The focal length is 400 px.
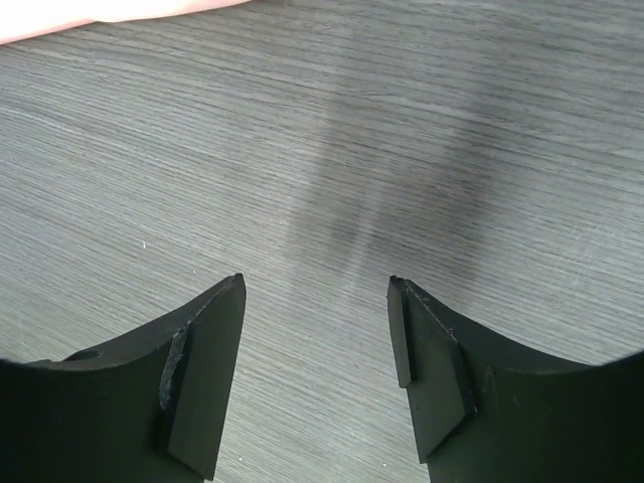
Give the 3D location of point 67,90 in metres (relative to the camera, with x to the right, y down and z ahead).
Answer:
(-0.138, -0.082, 0.211)

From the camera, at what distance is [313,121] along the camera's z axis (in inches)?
6.62

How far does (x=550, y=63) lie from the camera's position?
13.3 cm

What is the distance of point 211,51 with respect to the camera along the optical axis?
0.175 m

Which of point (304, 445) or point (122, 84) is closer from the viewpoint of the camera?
point (122, 84)

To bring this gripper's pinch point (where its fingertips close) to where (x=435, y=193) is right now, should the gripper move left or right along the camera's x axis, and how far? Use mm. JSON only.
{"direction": "right", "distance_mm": 48}

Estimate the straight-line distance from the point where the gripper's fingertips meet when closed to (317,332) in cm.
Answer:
5.5

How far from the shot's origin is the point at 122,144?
20.8cm

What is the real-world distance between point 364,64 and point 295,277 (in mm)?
100

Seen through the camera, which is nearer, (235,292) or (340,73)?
(235,292)

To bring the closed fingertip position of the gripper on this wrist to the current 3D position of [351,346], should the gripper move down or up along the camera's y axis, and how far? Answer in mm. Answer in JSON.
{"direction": "down", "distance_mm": 34}

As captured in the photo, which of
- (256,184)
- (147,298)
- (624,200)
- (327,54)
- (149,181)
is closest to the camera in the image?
(624,200)

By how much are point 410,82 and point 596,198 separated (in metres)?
0.080

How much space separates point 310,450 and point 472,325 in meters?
0.164

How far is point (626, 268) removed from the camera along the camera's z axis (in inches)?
5.61

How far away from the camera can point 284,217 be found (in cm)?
18.6

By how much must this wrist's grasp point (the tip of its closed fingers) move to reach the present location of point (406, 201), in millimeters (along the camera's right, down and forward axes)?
(37, -34, 15)

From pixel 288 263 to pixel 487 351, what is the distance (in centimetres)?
12.5

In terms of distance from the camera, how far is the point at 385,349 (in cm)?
18.6

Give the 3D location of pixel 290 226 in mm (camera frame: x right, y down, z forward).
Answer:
(-16, -7, 186)

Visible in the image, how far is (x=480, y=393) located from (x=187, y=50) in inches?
7.20

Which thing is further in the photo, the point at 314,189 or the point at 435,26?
the point at 314,189

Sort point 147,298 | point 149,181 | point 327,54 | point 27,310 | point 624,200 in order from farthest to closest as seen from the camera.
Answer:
1. point 27,310
2. point 147,298
3. point 149,181
4. point 327,54
5. point 624,200

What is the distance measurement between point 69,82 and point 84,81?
1.0 centimetres

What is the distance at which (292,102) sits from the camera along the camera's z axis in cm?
16.9

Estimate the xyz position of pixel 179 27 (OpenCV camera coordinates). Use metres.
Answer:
(-0.065, -0.097, 0.178)

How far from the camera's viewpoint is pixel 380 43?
0.150 meters
